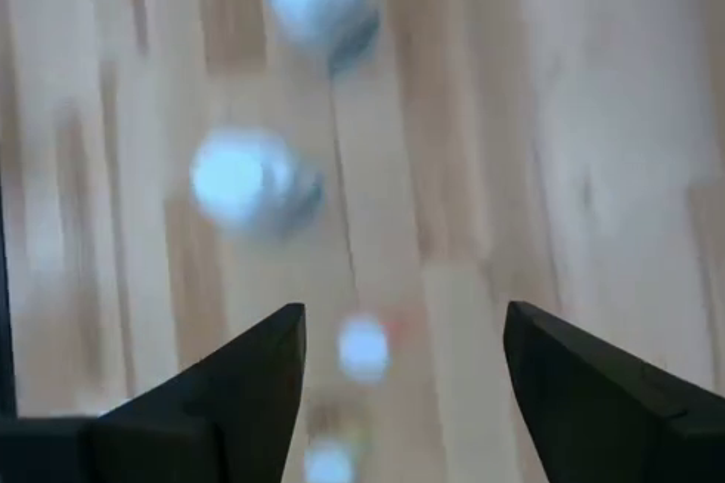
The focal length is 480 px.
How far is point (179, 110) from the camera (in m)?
0.34
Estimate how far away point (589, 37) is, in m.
0.28
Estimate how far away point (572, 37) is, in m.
0.29
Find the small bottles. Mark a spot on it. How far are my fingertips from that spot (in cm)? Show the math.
Where the fingertips would meet: pixel (407, 324), depth ≈ 10.9 cm
Small bottles: pixel (361, 346), depth ≈ 24.7 cm
Ahead = object depth − fingertip depth = 24.7 − 10.9 = 13.8 cm
Right of the fingertips ≈ -1.1 cm
Down from the fingertips ≈ 3.5 cm
Distance = √(ahead² + right² + down²) = √(13.8² + (-1.1)² + 3.5²) = 14.3 cm
